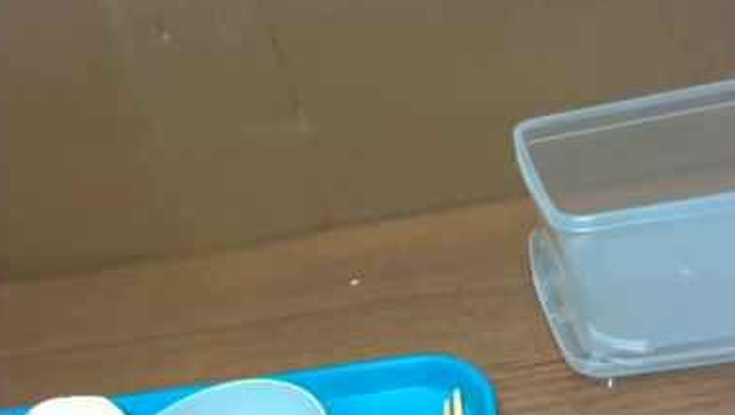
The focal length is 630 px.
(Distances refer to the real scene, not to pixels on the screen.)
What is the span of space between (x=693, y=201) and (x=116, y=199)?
0.564 meters

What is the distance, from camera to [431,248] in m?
0.570

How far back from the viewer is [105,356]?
52.8 cm

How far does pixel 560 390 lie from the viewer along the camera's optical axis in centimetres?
36.2

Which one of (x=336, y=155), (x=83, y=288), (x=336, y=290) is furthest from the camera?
(x=83, y=288)

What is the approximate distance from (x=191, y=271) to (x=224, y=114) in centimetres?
16.5

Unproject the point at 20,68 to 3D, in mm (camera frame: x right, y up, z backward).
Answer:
(-340, 135, -622)

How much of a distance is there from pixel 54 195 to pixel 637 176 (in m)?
0.583

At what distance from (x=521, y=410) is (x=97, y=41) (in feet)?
1.652

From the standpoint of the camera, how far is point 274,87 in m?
0.603

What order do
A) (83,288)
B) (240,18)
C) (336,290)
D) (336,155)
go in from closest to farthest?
(336,290)
(240,18)
(336,155)
(83,288)

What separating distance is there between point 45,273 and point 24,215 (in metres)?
0.075

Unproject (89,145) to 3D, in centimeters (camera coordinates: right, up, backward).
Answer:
(-28.5, 6.3, -65.0)

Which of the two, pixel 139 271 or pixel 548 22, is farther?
pixel 139 271

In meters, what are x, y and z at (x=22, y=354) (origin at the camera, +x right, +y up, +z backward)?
(-0.315, -0.134, -0.564)

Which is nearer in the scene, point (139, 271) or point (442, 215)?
point (442, 215)

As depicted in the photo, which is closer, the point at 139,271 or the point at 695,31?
the point at 695,31

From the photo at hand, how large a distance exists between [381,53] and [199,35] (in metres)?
0.169

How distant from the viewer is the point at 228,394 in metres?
0.350

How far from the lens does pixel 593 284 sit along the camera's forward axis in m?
0.341

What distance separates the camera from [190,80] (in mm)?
608

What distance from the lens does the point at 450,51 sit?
0.572 m

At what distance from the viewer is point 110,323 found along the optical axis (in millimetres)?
579
